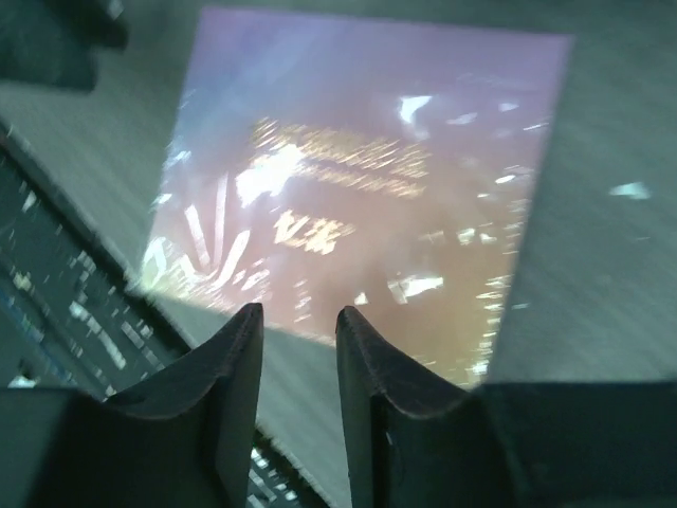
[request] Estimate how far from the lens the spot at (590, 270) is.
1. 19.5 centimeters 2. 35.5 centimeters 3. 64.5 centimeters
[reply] 1
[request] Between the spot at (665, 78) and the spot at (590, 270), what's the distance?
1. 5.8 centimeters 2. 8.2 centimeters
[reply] 2
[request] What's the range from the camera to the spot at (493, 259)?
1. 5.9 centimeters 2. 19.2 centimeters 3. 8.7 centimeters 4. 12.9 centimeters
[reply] 2
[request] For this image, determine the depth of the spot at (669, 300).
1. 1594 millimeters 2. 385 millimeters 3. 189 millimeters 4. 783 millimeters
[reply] 3
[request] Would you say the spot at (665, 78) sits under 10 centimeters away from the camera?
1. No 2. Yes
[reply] 1
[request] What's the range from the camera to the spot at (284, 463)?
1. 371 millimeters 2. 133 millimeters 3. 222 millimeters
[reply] 3
